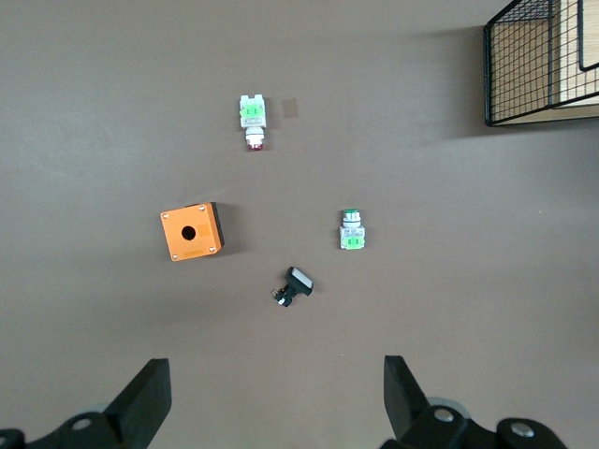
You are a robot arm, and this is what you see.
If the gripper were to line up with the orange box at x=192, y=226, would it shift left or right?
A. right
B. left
B. left

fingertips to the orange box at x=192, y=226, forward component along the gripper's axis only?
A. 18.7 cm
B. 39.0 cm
B. 39.0 cm

